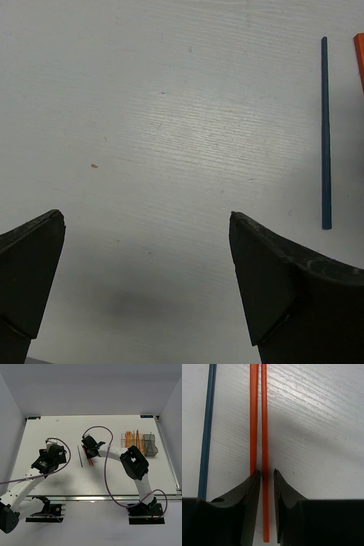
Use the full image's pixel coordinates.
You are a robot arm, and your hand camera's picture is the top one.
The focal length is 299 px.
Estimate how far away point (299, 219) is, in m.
0.289
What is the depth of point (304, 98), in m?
0.291
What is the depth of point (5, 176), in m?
0.313
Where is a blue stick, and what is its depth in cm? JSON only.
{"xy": [325, 137], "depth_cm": 28.7}
